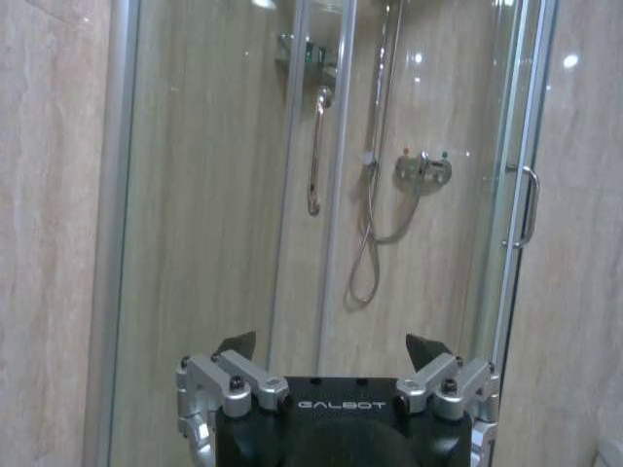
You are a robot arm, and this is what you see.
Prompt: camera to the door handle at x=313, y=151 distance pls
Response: 519 mm

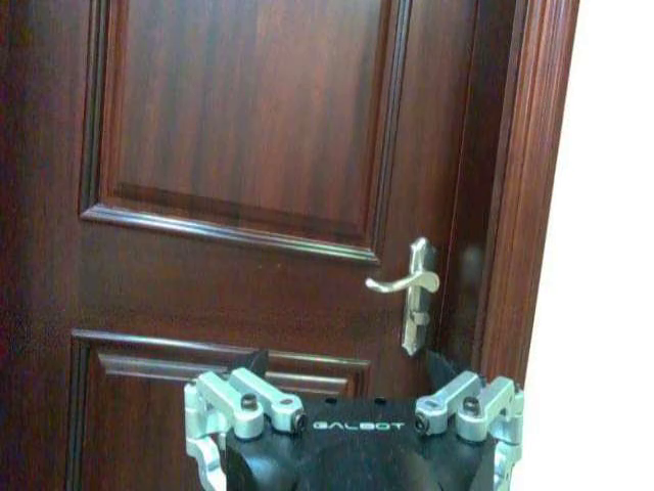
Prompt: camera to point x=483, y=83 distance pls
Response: 493 mm

